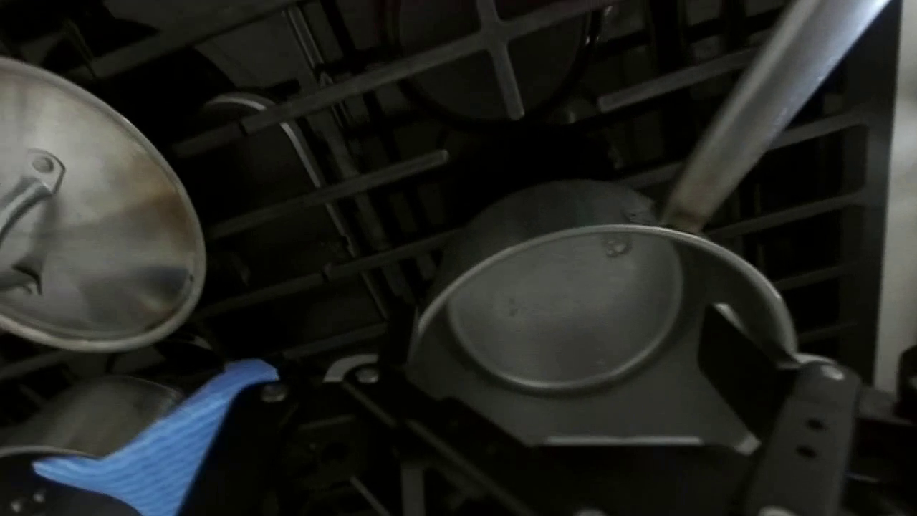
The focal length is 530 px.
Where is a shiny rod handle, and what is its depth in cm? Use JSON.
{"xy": [819, 27], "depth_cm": 17.2}
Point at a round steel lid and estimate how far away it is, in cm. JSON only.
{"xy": [100, 228], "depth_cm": 31.7}
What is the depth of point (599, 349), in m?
0.350
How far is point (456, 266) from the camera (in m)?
0.233
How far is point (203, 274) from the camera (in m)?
0.335
